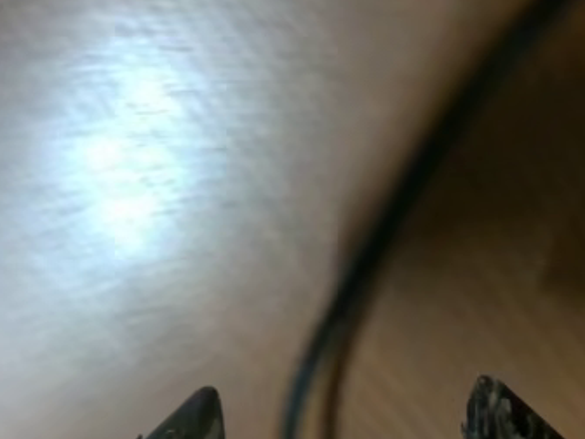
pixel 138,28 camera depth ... 100 mm
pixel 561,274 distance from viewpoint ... 106 mm
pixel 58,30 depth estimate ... 103 mm
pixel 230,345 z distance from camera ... 130 mm
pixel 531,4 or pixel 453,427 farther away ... pixel 453,427
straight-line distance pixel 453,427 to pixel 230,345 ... 56 mm
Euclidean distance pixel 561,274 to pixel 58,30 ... 103 mm
